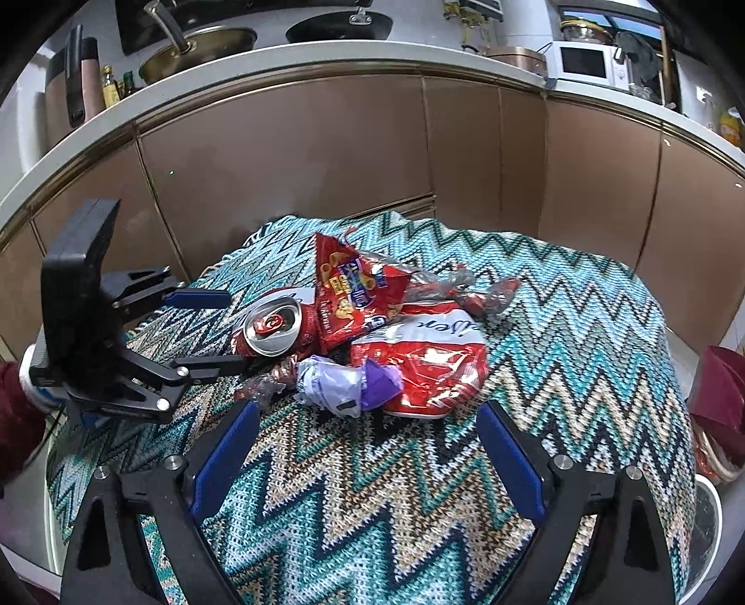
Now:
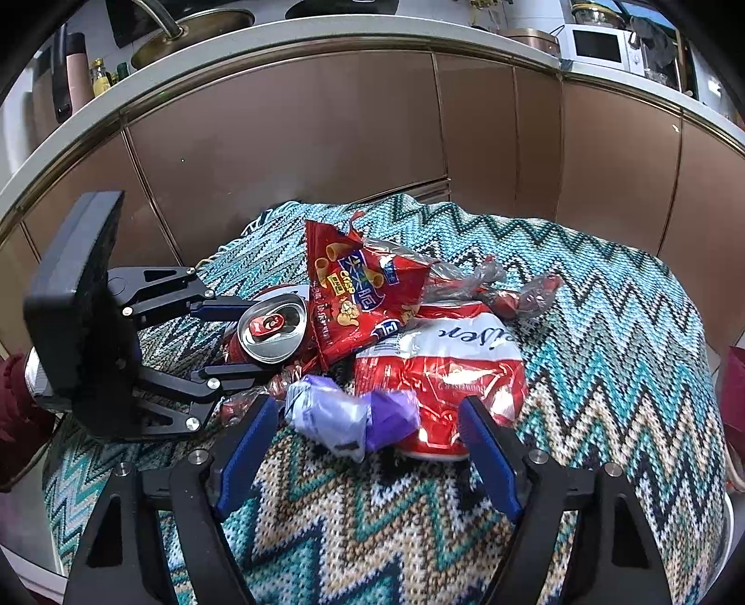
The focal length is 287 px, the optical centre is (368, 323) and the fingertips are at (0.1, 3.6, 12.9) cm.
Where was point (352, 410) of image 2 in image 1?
[351, 376]
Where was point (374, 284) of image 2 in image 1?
[367, 286]
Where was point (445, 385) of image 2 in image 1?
[423, 362]
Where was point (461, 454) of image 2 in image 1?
[436, 414]
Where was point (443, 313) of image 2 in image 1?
[421, 310]
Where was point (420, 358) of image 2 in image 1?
[403, 343]
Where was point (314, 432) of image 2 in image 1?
[320, 396]
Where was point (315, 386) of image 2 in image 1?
[321, 361]
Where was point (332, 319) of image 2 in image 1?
[332, 313]
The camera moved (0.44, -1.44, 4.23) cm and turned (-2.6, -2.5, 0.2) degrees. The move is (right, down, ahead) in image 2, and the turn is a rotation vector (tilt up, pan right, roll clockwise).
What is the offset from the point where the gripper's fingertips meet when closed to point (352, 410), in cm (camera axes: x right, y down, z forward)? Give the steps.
In image 1: (351, 376)
Lens distortion: small
Without the rotation = (351, 376) rotated by (2.6, 2.5, -0.2) degrees = (364, 363)
Shift in y = 363 - 410 = -47 px
Pixels from centre = 363 - 323 = 40 px
Depth = (focal length * move down - pixels from centre * move ahead) / shift = (287 * (-1.44) - 40 * 4.23) / (-47) = (-413.28 - 169.2) / (-47) = -582.48 / (-47) = 12.4 cm
Right of the camera = (x - centre x) * depth / focal length = (352 - 368) * 12.4 / 287 = -0.7 cm
Down from the camera = (y - centre y) * depth / focal length = (410 - 323) * 12.4 / 287 = 3.8 cm
From the fingertips = (right, down, depth) - fingertips = (-0.7, 3.8, 12.4) - (0.1, 3.6, 12.9) = (-0.8, 0.2, -0.5) cm
Between the fingers? yes
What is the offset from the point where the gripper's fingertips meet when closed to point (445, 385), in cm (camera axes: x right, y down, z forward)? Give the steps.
In image 1: (423, 362)
Lens distortion: small
Without the rotation = (423, 362) rotated by (2.6, 2.5, -0.2) degrees = (436, 349)
Shift in y = 349 - 385 = -36 px
Pixels from centre = 349 - 323 = 26 px
Depth = (focal length * move down - pixels from centre * move ahead) / shift = (287 * (-1.44) - 26 * 4.23) / (-36) = (-413.28 - 109.98) / (-36) = -523.26 / (-36) = 14.5 cm
Right of the camera: about 4.1 cm
Down from the camera: about 3.2 cm
From the fingertips = (right, down, depth) - fingertips = (4.1, 3.2, 14.5) - (0.1, 3.6, 12.9) = (4.0, -0.4, 1.6) cm
Between the fingers? no
